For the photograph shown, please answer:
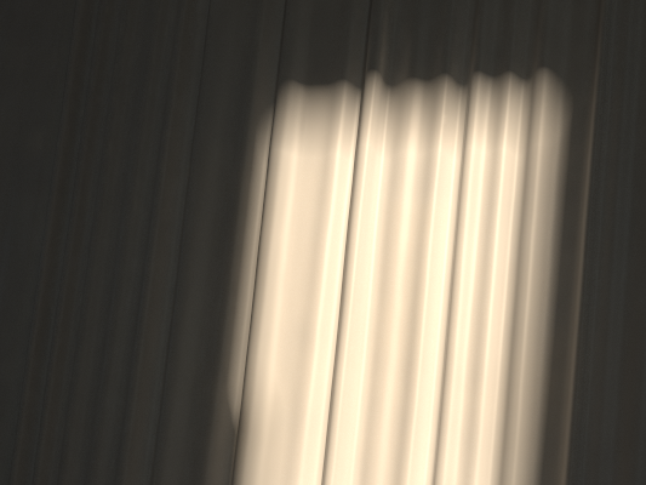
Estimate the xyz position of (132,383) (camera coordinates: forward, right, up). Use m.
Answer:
(6.68, -1.19, -0.87)

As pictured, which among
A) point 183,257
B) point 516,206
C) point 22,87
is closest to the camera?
point 516,206

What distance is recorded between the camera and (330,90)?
6.93 meters

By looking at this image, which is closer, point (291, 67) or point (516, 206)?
point (516, 206)

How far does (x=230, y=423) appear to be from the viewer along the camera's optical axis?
21.3 feet

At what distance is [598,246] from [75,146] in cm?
357

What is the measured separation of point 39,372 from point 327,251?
2.09 meters

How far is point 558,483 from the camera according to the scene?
5.66 meters

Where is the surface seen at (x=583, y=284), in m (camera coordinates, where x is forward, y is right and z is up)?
(5.90, 1.43, -0.23)

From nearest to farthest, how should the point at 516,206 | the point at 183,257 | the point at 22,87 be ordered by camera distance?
the point at 516,206, the point at 183,257, the point at 22,87

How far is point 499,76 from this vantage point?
6.57 metres

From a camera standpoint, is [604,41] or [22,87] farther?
[22,87]

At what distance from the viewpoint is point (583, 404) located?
5.75m

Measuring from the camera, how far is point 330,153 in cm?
677

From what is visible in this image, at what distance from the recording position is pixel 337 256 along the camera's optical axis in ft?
21.6

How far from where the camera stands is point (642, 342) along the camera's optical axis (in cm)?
573

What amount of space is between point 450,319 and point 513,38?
1707 mm

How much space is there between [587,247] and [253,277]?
2.06 meters

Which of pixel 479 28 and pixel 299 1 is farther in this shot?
pixel 299 1

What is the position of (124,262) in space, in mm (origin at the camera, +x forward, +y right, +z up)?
(7008, -1277, -135)

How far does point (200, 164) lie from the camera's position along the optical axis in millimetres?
7031

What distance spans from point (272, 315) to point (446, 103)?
1625 millimetres

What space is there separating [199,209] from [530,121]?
2.10 m
